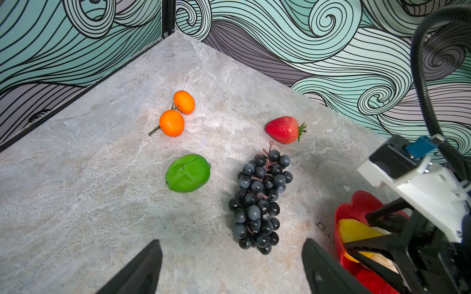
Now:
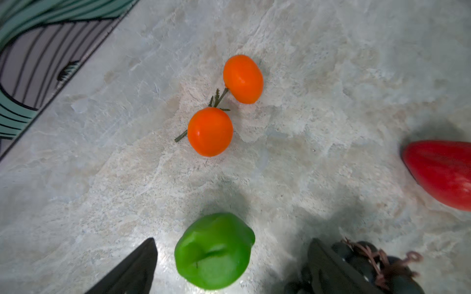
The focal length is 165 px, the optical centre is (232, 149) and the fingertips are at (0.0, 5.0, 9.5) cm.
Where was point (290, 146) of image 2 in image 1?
[215, 132]
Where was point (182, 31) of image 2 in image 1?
[142, 87]
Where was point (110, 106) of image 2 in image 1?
[97, 121]
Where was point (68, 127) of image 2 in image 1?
[61, 135]
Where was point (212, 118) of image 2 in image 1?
[173, 114]
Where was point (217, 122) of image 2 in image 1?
[176, 116]
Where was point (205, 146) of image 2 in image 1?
[172, 126]
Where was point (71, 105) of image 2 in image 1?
[64, 122]
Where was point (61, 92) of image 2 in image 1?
[54, 116]
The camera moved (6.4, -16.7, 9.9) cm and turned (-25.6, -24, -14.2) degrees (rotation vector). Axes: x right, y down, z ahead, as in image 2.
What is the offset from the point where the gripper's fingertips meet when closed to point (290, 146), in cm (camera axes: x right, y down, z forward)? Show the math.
Same point in image 1: (215, 132)
Lens distortion: small
Corrected for the turn = (215, 132) rotated by (25.6, 24, 14.2) degrees = (307, 49)
Parallax in y = 49 - 146 = -97 px
Pixels from centre = 49 - 149 = -100 px
Depth = (focal length · move down - pixels from centre · move ahead) / parallax = (165 · (-16.7) - (-100) · 9.9) / (-97) = (-2755.5 - (-990)) / (-97) = -1765.5 / (-97) = 18.2 cm
Right of the camera = (x - centre x) · depth / focal length = (290 - 232) · 18.2 / 165 = 6.4 cm
Down from the camera = (y - centre y) · depth / focal length = (146 - 149) · 18.2 / 165 = -0.3 cm
From the fingertips = (right, down, depth) - fingertips = (6.4, -0.3, 18.2) - (0.0, 5.0, 9.5) = (6.4, -5.3, 8.7) cm
Would the fingertips close on that exact spot? no
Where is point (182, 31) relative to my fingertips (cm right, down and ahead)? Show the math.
Same point in image 1: (142, 87)
Lens distortion: small
Corrected for the turn = (142, 87) rotated by (25.6, 24, 14.2) degrees = (234, -24)
Parallax in y = -24 - 31 = -55 px
Pixels from centre = -24 - 149 = -173 px
Depth = (focal length · move down - pixels from centre · move ahead) / parallax = (165 · (-16.7) - (-173) · 9.9) / (-55) = (-2755.5 - (-1712.7)) / (-55) = -1042.8 / (-55) = 19.0 cm
Right of the camera ≈ -5.8 cm
Down from the camera ≈ -12.8 cm
From the fingertips = (right, down, depth) - fingertips = (-5.8, -12.8, 19.0) - (0.0, 5.0, 9.5) = (-5.8, -17.8, 9.5) cm
Would the fingertips close on that exact spot? no
